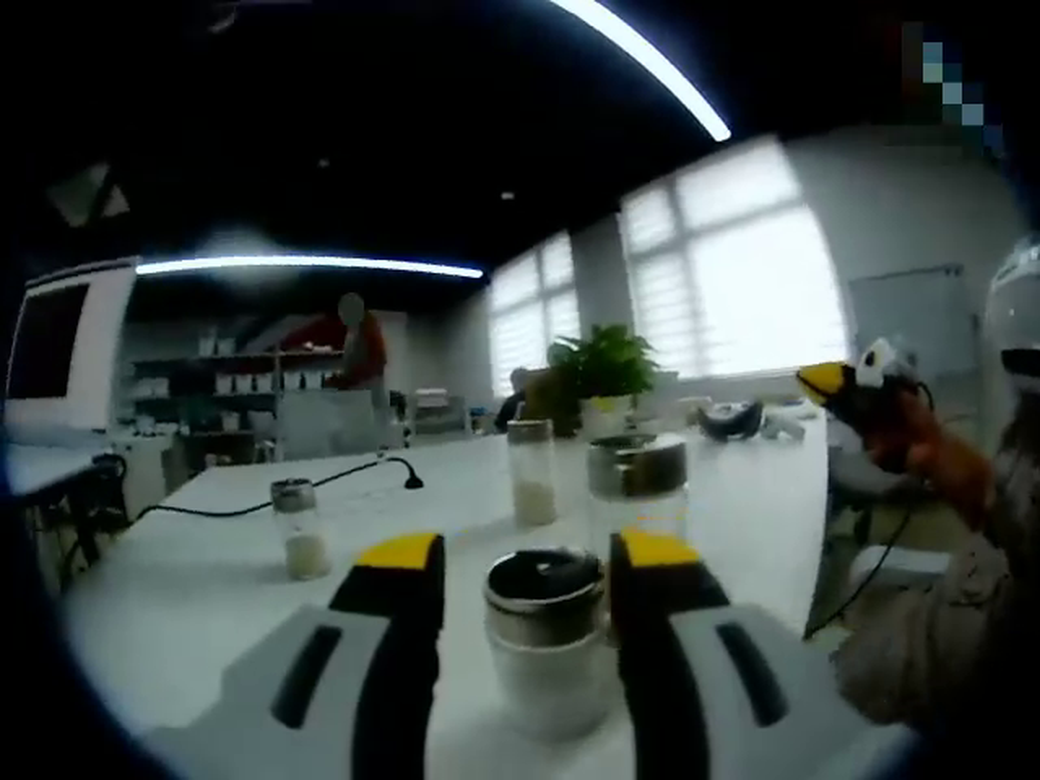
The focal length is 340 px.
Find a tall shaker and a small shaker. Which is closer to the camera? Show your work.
Tall shaker: pixel (530, 475), depth ≈ 38.3 cm
Small shaker: pixel (299, 527), depth ≈ 22.8 cm
Comparison: 22.8 < 38.3
Closer: small shaker
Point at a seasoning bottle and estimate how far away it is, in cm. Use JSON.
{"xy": [546, 644], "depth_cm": 8.9}
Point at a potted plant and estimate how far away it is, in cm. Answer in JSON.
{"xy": [603, 364], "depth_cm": 103.3}
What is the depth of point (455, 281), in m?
5.15
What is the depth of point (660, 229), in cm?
251.4
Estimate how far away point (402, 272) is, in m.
4.58
